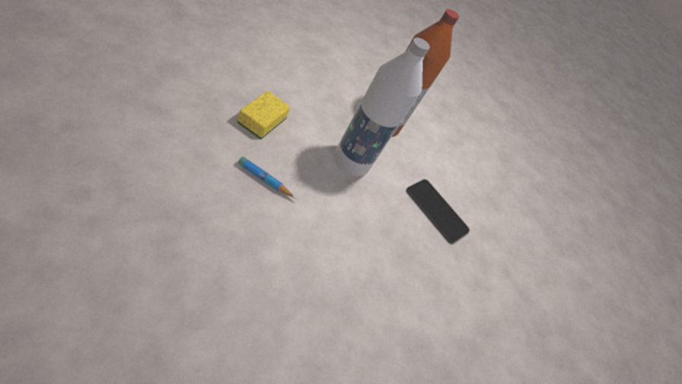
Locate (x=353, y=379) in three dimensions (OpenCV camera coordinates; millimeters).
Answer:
(20, 290, 651)

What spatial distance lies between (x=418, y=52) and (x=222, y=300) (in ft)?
1.673

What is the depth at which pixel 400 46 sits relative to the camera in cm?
130.5

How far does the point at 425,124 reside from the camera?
111.1cm

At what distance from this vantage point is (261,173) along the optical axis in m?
0.798

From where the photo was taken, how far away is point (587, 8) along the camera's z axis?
2.272 m

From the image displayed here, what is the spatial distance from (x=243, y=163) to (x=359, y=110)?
0.244m

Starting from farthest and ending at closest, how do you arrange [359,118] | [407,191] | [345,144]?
[407,191] > [345,144] > [359,118]

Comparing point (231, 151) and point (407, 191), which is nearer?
point (231, 151)

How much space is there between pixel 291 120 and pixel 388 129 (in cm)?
24.6

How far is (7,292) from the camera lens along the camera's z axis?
55.4cm

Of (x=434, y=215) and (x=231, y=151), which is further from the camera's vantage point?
(x=434, y=215)

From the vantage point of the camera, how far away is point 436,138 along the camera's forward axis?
3.586 ft

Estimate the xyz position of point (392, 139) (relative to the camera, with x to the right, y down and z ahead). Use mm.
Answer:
(126, -129, 1026)

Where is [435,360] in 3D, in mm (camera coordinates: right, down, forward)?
(161, 288, 721)

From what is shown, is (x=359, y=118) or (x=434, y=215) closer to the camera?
(x=359, y=118)

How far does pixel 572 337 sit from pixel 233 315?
685mm

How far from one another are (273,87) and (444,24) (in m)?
0.401

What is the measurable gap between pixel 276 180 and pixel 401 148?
0.356m

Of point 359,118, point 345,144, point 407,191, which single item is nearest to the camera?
point 359,118

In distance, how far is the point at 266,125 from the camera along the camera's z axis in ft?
2.782

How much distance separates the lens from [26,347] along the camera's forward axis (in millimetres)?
527

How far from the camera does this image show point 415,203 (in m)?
0.922
